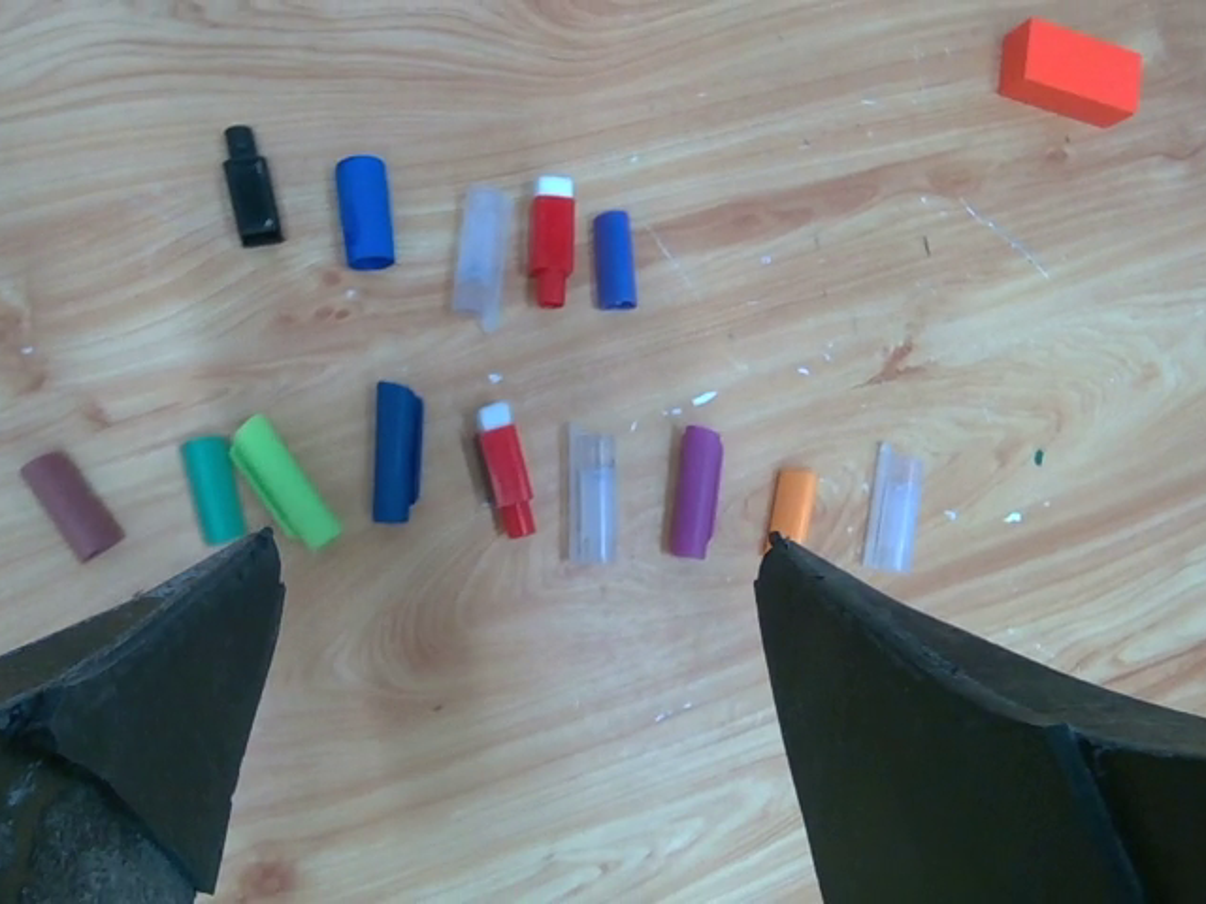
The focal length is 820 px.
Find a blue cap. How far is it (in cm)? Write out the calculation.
Position in the image: (362, 170)
Edge pixels: (358, 157), (372, 270)
Apparent span = sqrt((372 - 358)**2 + (270 - 157)**2) = 114 px
Actual span ~ 3.3 cm
Distance = focal length * actual span / apparent span = 820 * 3.3 / 114 = 23.7 cm
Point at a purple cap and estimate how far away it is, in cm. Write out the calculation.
Position in the image: (700, 443)
Edge pixels: (689, 555), (705, 428)
Apparent span = sqrt((705 - 689)**2 + (555 - 428)**2) = 128 px
Actual span ~ 4.0 cm
Distance = focal length * actual span / apparent span = 820 * 4.0 / 128 = 25.6 cm
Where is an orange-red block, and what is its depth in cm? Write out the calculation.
Position in the image: (1071, 74)
Edge pixels: (1002, 50), (1138, 95)
Apparent span = sqrt((1138 - 1002)**2 + (95 - 50)**2) = 143 px
Actual span ~ 5.4 cm
Distance = focal length * actual span / apparent span = 820 * 5.4 / 143 = 31.0 cm
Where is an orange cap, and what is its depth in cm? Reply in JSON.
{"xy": [794, 481], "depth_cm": 26.6}
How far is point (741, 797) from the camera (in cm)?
26.3
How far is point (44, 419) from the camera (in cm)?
22.9
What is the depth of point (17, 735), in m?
0.07
